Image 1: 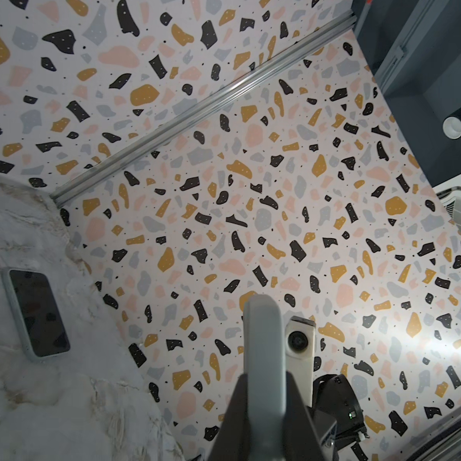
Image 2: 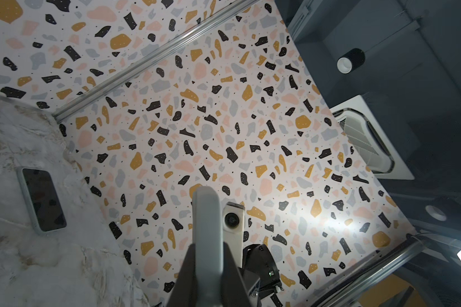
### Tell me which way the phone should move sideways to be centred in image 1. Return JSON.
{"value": "right"}

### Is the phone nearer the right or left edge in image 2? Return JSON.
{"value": "left"}

